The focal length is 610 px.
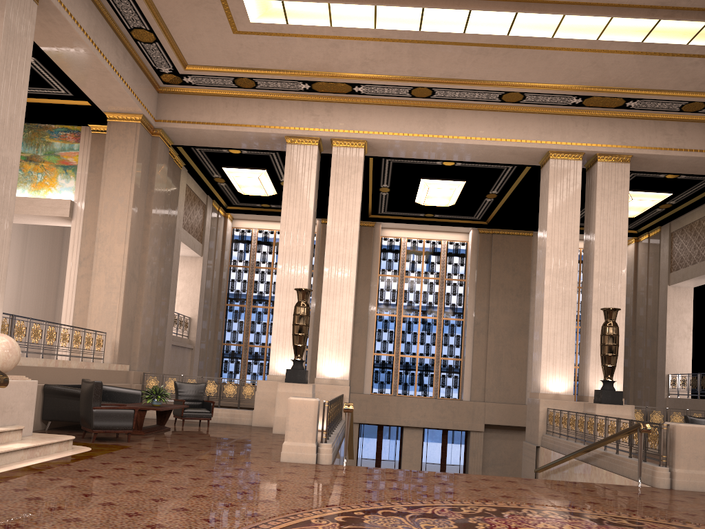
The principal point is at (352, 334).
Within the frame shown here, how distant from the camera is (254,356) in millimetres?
20424

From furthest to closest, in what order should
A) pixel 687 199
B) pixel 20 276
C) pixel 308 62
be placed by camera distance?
pixel 20 276
pixel 687 199
pixel 308 62

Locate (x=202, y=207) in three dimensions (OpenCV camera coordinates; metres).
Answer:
(-4.44, -3.75, 17.98)

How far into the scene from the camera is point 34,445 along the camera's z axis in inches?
257

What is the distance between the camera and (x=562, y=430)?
1249 centimetres

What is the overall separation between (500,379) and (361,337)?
15.4ft

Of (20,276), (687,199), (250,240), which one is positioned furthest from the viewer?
(250,240)

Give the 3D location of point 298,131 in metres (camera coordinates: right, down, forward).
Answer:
(-1.18, -4.41, 13.24)

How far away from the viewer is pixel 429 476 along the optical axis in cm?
715

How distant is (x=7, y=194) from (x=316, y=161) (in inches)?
261

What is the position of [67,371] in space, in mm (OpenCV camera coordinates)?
(-4812, 631, 10227)

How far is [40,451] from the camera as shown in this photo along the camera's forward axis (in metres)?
6.70

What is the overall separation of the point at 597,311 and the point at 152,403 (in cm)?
918

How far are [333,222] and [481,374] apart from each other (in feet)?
28.5

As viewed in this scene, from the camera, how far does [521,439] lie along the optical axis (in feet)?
64.5

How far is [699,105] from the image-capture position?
41.3 ft

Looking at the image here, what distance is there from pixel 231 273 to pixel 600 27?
13.7 meters

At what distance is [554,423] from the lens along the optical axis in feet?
39.3

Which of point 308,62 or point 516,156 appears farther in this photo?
point 516,156

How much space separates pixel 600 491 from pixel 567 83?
877 cm

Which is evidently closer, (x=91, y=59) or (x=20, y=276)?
(x=91, y=59)

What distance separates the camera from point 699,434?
7.51 m

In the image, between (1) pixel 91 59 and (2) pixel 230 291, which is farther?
(2) pixel 230 291
